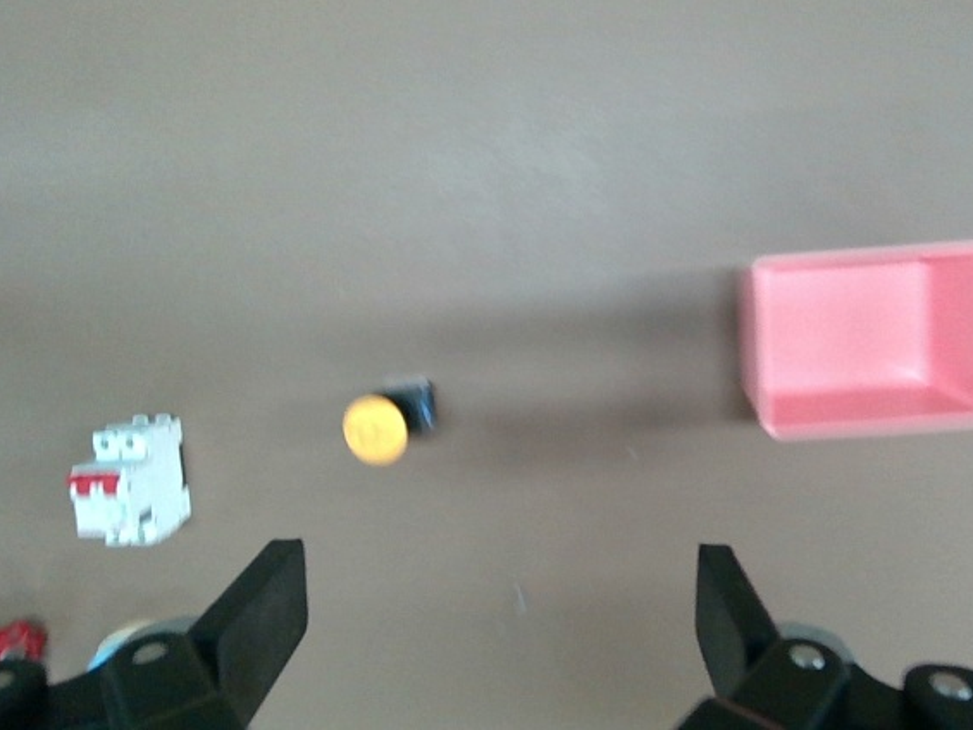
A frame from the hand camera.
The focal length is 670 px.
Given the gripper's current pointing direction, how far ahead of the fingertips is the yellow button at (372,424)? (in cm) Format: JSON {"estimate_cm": 23.3}
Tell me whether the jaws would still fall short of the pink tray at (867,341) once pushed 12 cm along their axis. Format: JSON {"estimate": true}
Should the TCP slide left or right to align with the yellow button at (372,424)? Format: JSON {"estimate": "left"}
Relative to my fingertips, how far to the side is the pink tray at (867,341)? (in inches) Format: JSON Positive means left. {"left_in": -9.2}
